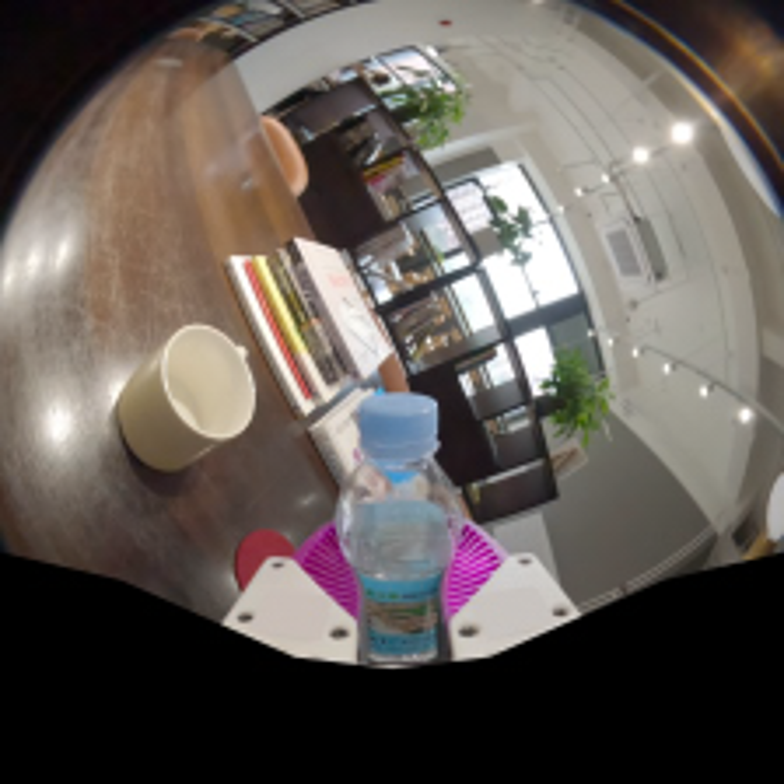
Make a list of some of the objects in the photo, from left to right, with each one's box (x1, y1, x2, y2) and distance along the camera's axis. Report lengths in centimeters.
1. cream ceramic mug: [116, 326, 256, 472]; 22.9 cm
2. book: [224, 256, 315, 416]; 38.8 cm
3. book: [252, 256, 340, 402]; 41.7 cm
4. book: [266, 256, 343, 385]; 40.9 cm
5. book: [287, 238, 392, 378]; 44.9 cm
6. book: [308, 388, 374, 483]; 41.1 cm
7. green potted plant: [483, 196, 532, 266]; 145.7 cm
8. green potted plant: [536, 350, 612, 448]; 159.4 cm

